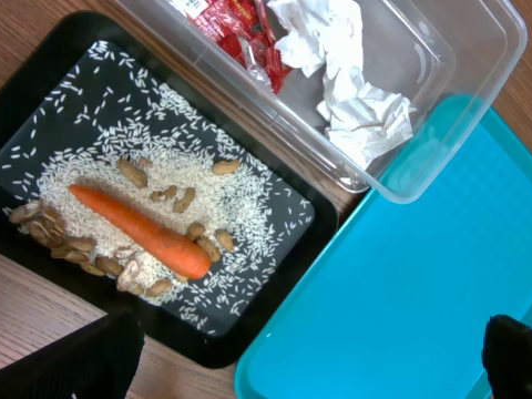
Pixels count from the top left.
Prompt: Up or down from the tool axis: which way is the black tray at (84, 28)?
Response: up

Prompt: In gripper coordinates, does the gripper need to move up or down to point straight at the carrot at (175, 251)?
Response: down

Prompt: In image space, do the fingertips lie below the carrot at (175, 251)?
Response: yes

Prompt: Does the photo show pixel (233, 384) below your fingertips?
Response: yes

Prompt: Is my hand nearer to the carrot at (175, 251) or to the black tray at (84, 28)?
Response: the carrot

